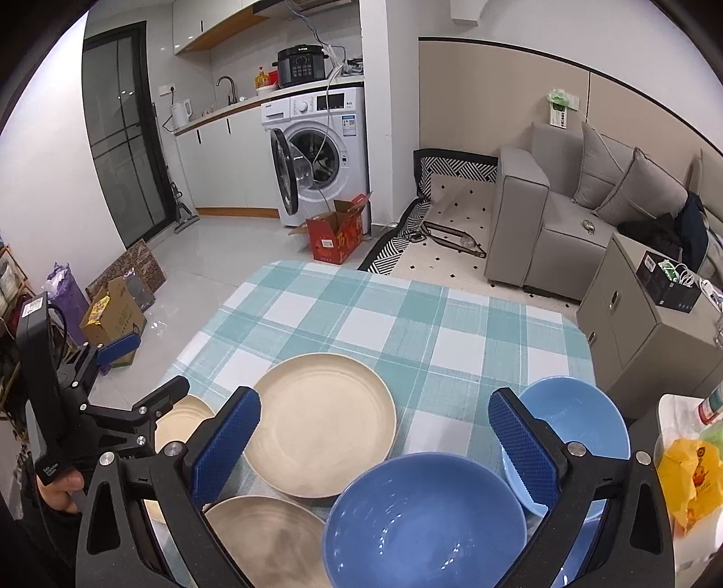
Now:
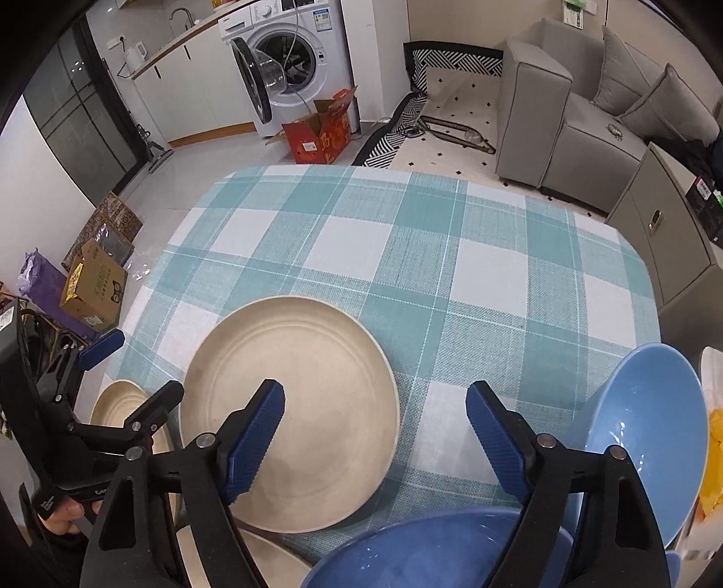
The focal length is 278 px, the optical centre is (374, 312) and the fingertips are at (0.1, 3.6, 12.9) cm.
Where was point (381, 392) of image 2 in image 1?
[385, 415]
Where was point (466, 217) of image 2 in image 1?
[445, 313]
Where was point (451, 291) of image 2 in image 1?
[431, 359]
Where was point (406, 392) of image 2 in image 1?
[400, 416]
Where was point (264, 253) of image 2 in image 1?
[306, 326]
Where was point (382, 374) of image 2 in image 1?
[387, 404]
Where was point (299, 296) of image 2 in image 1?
[337, 354]
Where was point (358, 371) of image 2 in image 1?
[370, 403]
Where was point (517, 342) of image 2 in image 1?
[473, 390]
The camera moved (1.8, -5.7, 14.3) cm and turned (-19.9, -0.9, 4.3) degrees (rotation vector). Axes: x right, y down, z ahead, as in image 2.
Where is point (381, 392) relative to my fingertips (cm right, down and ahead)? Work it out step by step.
In image 1: (385, 415)
Lens distortion: small
With the camera's turn undone = (385, 415) rotated by (19.9, 0.9, -4.3) degrees = (392, 313)
Shift in y = 313 - 392 = -79 px
Pixels from centre = 313 - 312 = 1 px
Depth = (focal length * move down - pixels from centre * move ahead) / shift = (278 * (-5.7) - 1 * 14.3) / (-79) = (-1584.6 - 14.3) / (-79) = -1598.9 / (-79) = 20.2 cm
Right of the camera = (x - centre x) * depth / focal length = (381 - 374) * 20.2 / 278 = 0.5 cm
Down from the camera = (y - centre y) * depth / focal length = (392 - 312) * 20.2 / 278 = 5.8 cm
From the fingertips = (right, down, depth) - fingertips = (0.5, 5.8, 20.2) - (0.1, 3.6, 12.9) = (0.4, 2.2, 7.3) cm
Between the fingers? no
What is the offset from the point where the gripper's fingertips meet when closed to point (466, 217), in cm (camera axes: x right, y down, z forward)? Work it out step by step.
In image 1: (445, 313)
Lens distortion: too large to triangulate
Depth: about 28.8 cm
Right of the camera: about 10.3 cm
Down from the camera: about -10.8 cm
From the fingertips = (right, down, depth) - fingertips = (10.3, -10.8, 28.8) - (0.1, 3.6, 12.9) = (10.2, -14.4, 15.9) cm
Between the fingers? no
